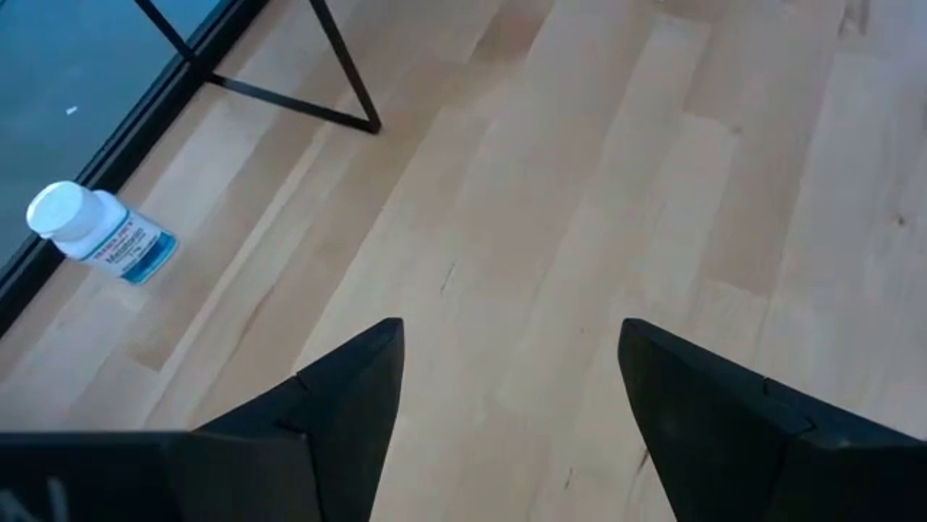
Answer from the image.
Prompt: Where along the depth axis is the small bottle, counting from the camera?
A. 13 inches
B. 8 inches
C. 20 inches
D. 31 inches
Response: A.

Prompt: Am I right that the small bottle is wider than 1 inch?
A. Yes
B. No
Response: A.

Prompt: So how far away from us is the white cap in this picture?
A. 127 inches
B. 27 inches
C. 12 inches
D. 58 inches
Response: C.

